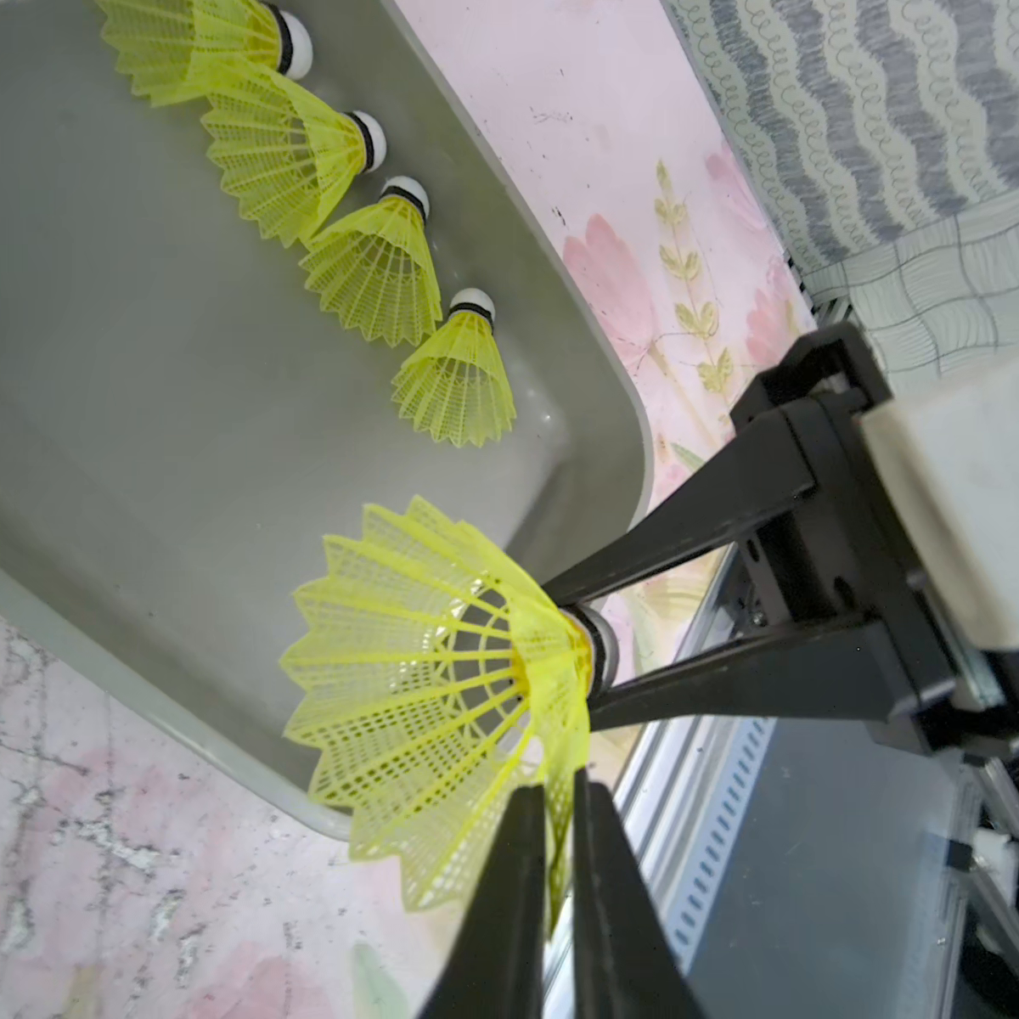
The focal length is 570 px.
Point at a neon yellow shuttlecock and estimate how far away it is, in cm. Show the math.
Pixel: (370, 270)
Opposite edges: (306, 272), (430, 256)
Size in pixels = sqrt((430 - 306)**2 + (272 - 256)**2) = 125 px
Physical size ~ 6.2 cm
Depth = focal length * physical size / size in pixels = 570 * 6.2 / 125 = 28.3 cm
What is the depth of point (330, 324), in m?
0.29
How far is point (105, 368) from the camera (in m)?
0.23
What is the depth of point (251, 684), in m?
0.25
